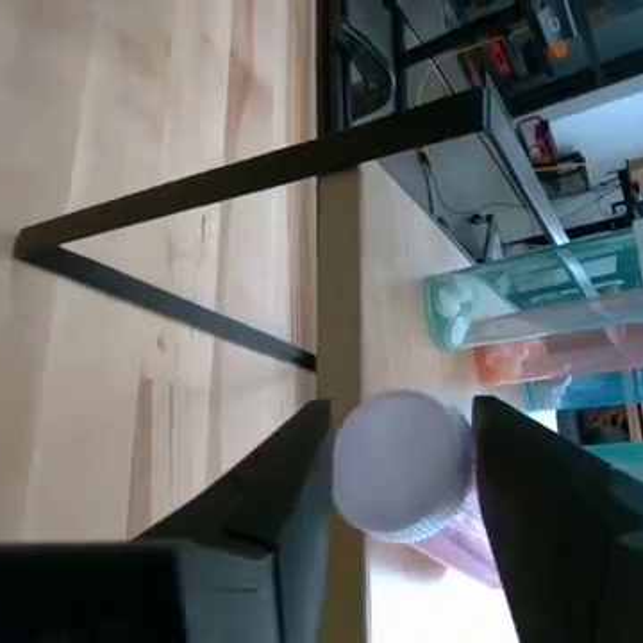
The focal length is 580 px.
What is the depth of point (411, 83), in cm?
318.0
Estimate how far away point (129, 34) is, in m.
0.282
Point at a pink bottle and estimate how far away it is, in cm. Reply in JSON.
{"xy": [622, 347], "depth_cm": 17.0}
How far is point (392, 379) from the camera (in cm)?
13.5
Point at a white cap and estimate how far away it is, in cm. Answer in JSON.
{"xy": [404, 438], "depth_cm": 9.8}
